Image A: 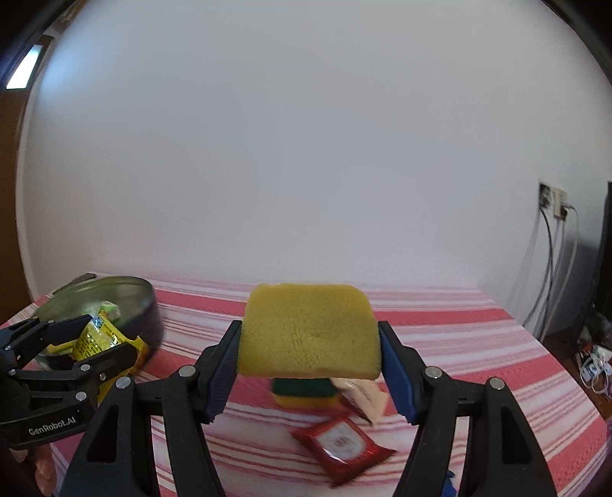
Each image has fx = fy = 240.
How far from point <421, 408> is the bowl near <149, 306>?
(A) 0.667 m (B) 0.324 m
B
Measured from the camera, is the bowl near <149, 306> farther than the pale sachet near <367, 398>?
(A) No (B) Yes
B
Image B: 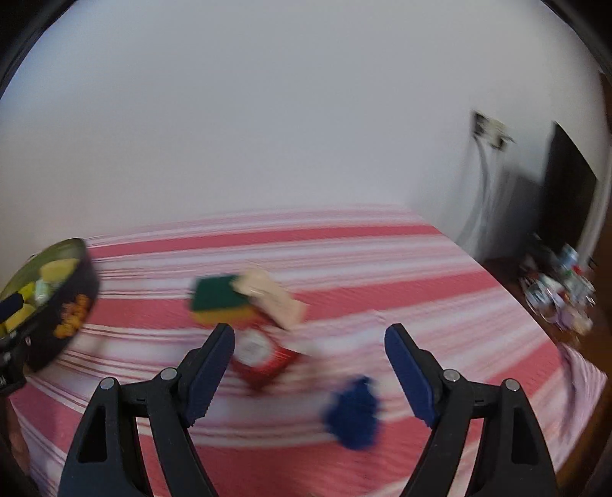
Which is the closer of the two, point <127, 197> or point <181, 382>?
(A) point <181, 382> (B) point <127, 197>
A
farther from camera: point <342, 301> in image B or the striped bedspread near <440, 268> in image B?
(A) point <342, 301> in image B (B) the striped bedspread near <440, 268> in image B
B
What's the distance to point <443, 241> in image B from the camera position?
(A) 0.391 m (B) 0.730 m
A
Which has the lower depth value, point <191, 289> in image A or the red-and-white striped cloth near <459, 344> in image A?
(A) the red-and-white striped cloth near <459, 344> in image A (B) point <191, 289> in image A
A
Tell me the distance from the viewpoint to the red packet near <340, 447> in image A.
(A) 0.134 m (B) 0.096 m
A
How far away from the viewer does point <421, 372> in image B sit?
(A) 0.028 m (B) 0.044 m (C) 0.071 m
C
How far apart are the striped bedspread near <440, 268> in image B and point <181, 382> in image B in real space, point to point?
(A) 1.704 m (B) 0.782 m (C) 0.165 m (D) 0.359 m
D
